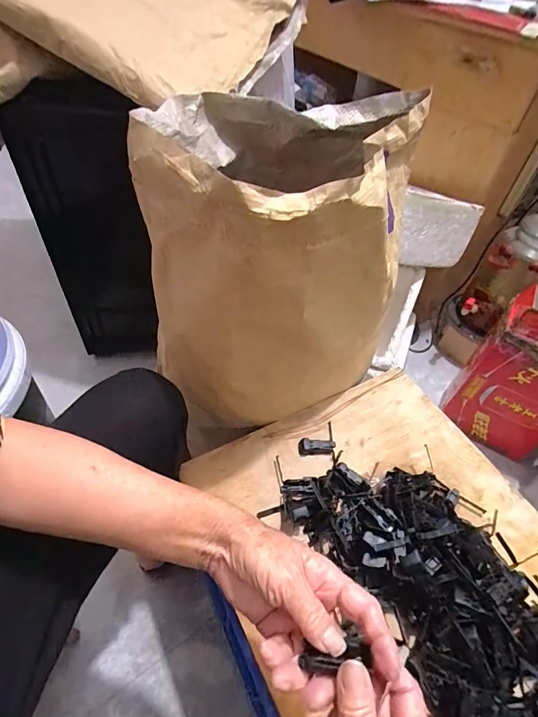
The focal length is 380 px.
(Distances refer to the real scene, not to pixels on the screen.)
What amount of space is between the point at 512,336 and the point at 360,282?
45.9cm

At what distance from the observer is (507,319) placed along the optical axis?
71.9 cm

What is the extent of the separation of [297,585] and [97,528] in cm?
16.4

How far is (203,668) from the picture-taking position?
0.618 meters

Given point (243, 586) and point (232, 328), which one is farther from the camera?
point (232, 328)

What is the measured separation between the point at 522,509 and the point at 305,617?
1.287ft

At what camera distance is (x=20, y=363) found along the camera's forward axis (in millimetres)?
571

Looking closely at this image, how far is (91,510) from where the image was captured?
30.2 centimetres

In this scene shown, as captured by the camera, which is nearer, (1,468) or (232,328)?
(1,468)

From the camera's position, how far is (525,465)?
2.924ft

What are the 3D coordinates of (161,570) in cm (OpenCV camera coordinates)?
(-19.2, 37.9, 68.1)

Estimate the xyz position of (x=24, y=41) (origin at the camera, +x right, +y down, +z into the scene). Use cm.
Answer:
(-34.9, -45.2, 54.4)

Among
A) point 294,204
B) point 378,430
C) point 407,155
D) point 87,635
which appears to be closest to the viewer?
point 294,204

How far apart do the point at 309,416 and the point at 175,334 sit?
0.799 feet

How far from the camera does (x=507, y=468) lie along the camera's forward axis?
89.9 cm

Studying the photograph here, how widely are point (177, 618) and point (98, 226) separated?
2.379 feet

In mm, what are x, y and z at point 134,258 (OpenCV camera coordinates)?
(-287, -212, 810)

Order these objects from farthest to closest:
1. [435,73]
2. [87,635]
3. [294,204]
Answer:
[435,73], [87,635], [294,204]

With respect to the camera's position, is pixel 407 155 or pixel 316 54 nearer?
pixel 407 155

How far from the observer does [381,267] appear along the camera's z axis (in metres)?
0.413

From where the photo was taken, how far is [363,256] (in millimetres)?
384

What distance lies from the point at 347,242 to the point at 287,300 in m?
0.076

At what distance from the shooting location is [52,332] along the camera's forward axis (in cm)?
107.8
